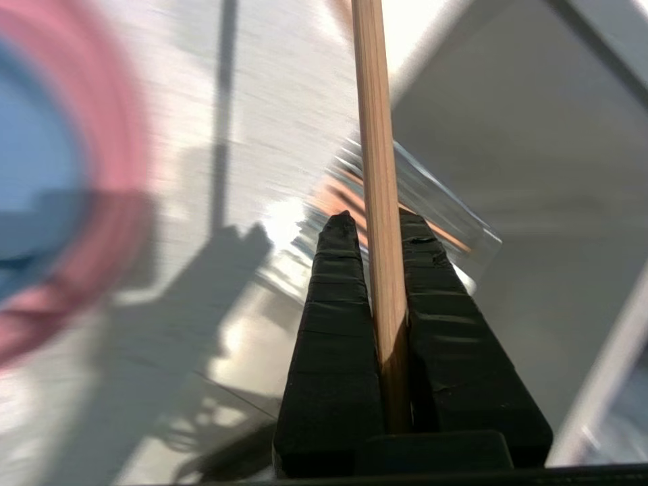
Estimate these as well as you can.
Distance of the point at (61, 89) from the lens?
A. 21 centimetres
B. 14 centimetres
A. 21 centimetres

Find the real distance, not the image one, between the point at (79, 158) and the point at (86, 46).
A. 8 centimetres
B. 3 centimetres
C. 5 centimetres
C. 5 centimetres

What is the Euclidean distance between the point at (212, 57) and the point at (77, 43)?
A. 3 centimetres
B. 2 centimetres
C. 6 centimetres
C. 6 centimetres

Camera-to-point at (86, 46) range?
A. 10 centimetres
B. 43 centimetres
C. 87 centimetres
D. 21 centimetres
D. 21 centimetres

